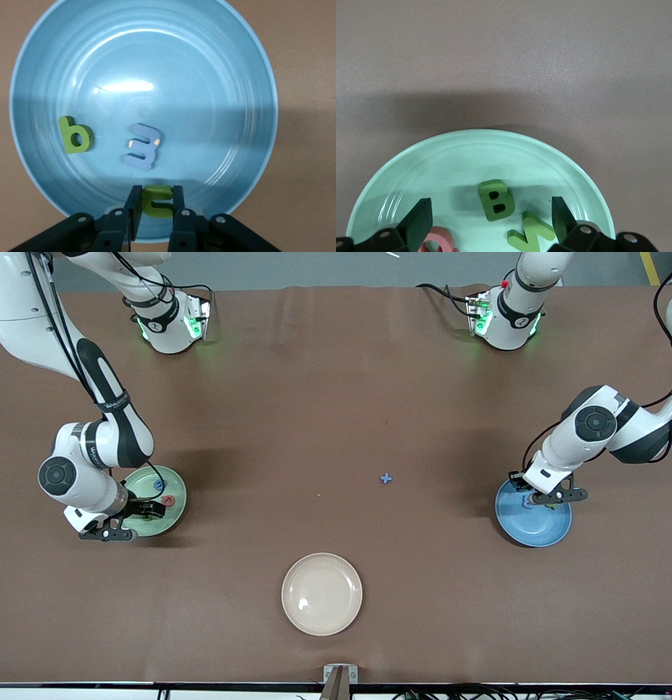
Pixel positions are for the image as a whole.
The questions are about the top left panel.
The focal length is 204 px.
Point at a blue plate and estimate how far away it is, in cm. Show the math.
Position in the image: (184, 63)
Edge pixels: (9, 109), (278, 109)
Size in pixels = 278 − 9 = 269 px
Real size ≈ 19.8 cm
Depth = focal length × real size / size in pixels = 204 × 19.8 / 269 = 15.0 cm
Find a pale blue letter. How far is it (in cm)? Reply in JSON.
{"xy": [142, 147], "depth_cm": 16.8}
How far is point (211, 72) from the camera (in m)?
0.161
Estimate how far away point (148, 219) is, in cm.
17.3
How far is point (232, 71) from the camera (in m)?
0.156
